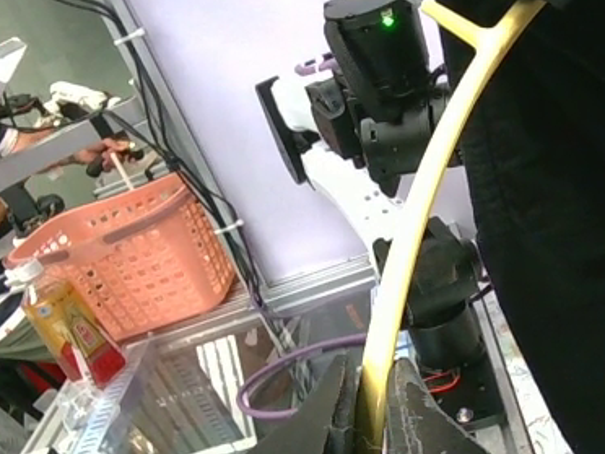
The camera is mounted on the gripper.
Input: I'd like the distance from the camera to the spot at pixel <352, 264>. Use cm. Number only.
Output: 89.1
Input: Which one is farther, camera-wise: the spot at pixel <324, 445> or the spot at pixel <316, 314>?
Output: spot at pixel <316, 314>
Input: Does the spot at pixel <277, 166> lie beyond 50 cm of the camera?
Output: yes
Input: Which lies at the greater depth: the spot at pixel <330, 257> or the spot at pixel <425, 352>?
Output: spot at pixel <330, 257>
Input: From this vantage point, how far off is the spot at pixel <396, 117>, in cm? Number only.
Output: 42.8
